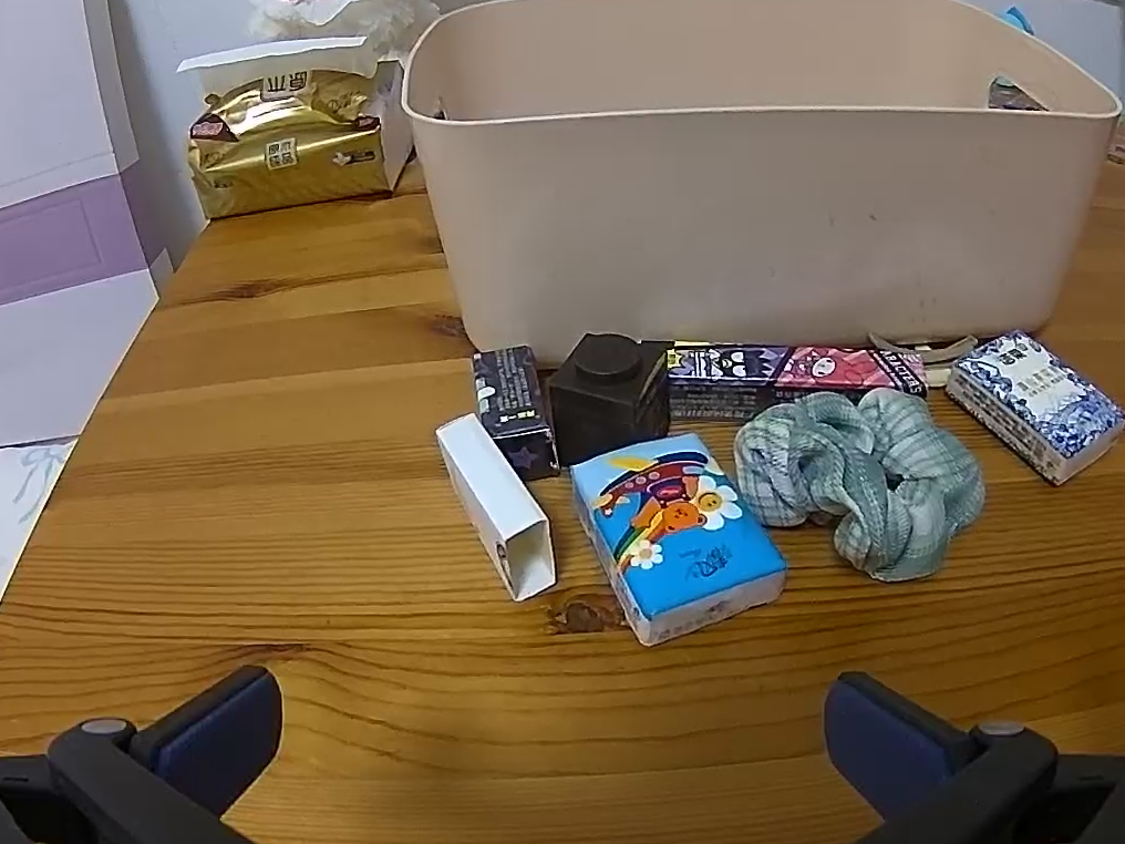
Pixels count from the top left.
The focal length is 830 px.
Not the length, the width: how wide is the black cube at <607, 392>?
About 4.0 cm.
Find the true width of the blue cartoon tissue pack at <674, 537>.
About 4.8 cm.
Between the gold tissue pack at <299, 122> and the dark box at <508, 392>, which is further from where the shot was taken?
The gold tissue pack.
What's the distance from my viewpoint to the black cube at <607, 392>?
About 27.4 cm.
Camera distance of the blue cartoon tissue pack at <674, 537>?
About 25.0 cm.
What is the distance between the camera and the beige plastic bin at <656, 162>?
About 26.2 cm.
